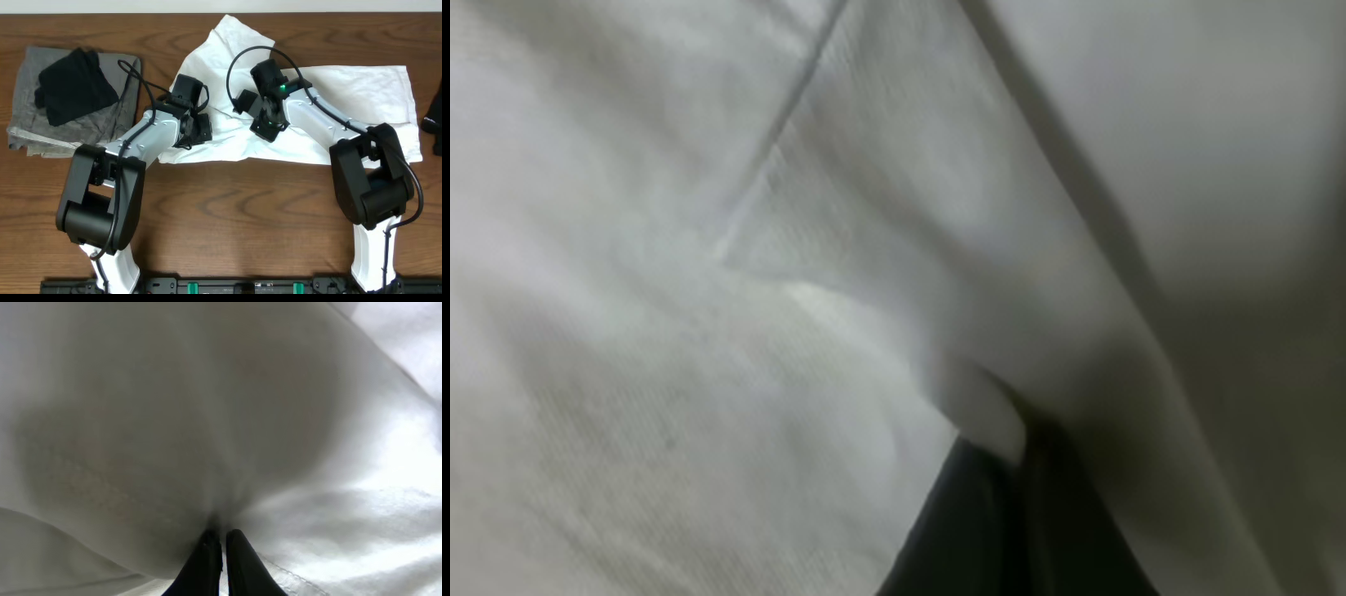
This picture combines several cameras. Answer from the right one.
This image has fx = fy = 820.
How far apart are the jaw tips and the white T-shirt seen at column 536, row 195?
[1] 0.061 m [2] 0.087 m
[1] 0.061 m
